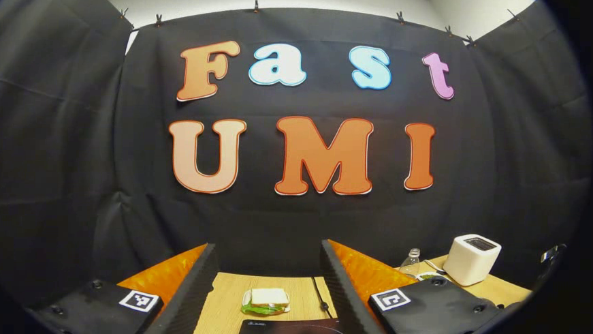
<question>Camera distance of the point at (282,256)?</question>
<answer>82.3 centimeters.</answer>
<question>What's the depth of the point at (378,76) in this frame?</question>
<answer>84.8 centimeters.</answer>
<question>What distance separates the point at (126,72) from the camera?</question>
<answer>79.6 centimeters.</answer>
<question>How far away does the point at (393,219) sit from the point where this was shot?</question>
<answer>85.2 centimeters.</answer>
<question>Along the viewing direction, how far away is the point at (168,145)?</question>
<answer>80.9 centimeters.</answer>
